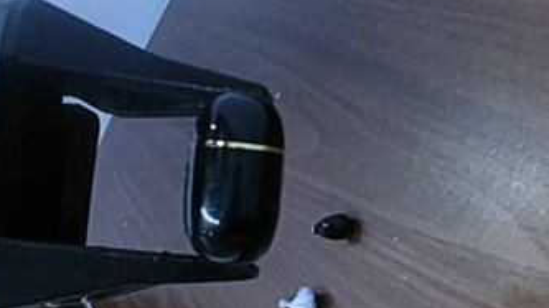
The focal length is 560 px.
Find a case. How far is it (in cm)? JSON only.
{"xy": [234, 175], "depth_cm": 12.7}
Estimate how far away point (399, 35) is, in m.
0.342
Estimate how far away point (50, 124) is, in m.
0.172
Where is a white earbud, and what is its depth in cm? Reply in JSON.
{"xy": [299, 303], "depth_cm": 29.3}
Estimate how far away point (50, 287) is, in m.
0.130
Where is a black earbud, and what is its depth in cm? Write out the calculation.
Location: (333, 228)
Edges: (314, 226), (360, 226)
Size in the image = 360 - 314 = 46 px
Physical size ≈ 2.6 cm
Distance from the camera = focal length · physical size / size in the image = 560 · 2.6 / 46 = 31.7 cm
